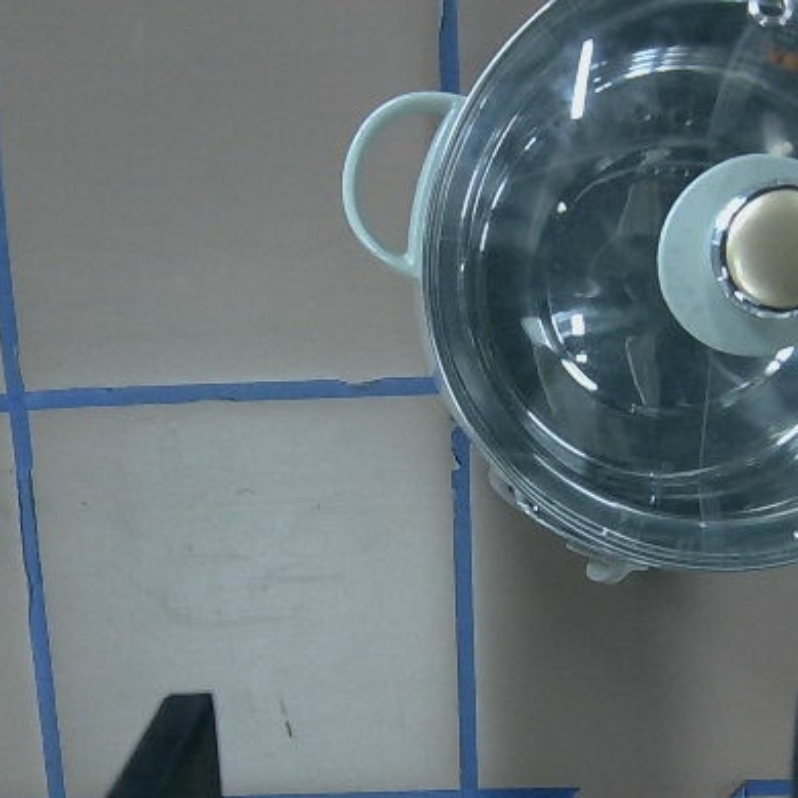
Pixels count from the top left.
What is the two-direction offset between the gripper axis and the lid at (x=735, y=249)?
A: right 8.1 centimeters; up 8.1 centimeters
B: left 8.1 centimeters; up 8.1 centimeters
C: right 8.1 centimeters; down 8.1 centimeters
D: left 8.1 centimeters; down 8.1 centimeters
A
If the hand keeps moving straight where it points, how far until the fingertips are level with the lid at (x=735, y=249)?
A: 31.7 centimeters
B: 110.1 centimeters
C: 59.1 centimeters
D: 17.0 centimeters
D
